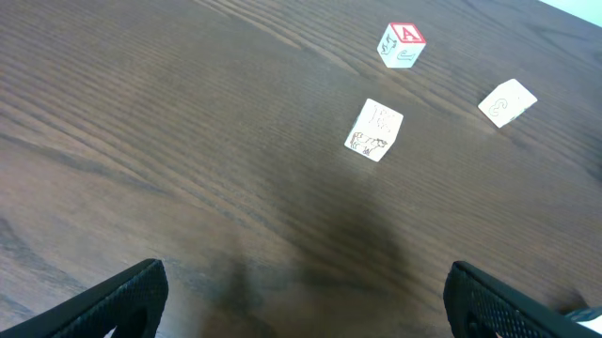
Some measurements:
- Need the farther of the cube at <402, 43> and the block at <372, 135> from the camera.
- the cube
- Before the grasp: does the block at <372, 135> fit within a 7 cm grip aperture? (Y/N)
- Y
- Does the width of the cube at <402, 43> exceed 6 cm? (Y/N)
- N
